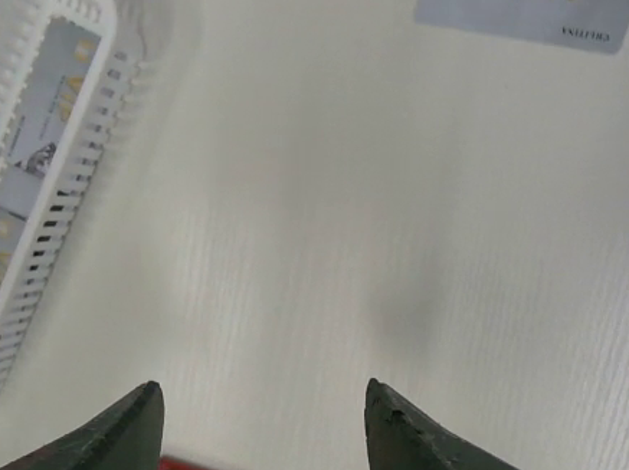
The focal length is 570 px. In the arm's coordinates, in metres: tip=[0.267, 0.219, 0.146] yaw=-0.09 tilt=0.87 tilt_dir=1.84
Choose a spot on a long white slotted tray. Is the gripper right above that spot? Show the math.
Long white slotted tray: pixel (0, 10)
Where the gripper would land: (374, 342)
Offset right in the image: about -0.211 m
Offset up in the image: about 0.180 m
Image right, in the arm's axes = (cos(yaw), sin(yaw)) = (cos(-0.09), sin(-0.09)) = (0.996, -0.090)
Image up, in the arm's axes = (-sin(yaw), cos(yaw)) = (0.090, 0.996)
Move = offset right * image right + offset up * image up = -0.211 * (0.996, -0.090) + 0.180 * (0.090, 0.996) = (-0.194, 0.198) m
Goal = tip + move = (0.267, 0.219) + (-0.194, 0.198) = (0.073, 0.417) m
Length of the move = sqrt((-0.194)^2 + 0.198^2) = 0.277 m
Lined up (within 0.02 m)? 0.277 >= 0.02, so no
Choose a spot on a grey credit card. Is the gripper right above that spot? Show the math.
Grey credit card: pixel (570, 7)
Where the gripper would land: (374, 342)
Offset right in the image: about 0.080 m
Offset up in the image: about 0.141 m
Image right, in the arm's axes = (cos(yaw), sin(yaw)) = (cos(-0.09), sin(-0.09)) = (0.996, -0.090)
Image up, in the arm's axes = (-sin(yaw), cos(yaw)) = (0.090, 0.996)
Move = offset right * image right + offset up * image up = 0.080 * (0.996, -0.090) + 0.141 * (0.090, 0.996) = (0.092, 0.133) m
Goal = tip + move = (0.267, 0.219) + (0.092, 0.133) = (0.359, 0.352) m
Length of the move = sqrt(0.092^2 + 0.133^2) = 0.162 m
Lined up (within 0.02 m)? 0.162 >= 0.02, so no
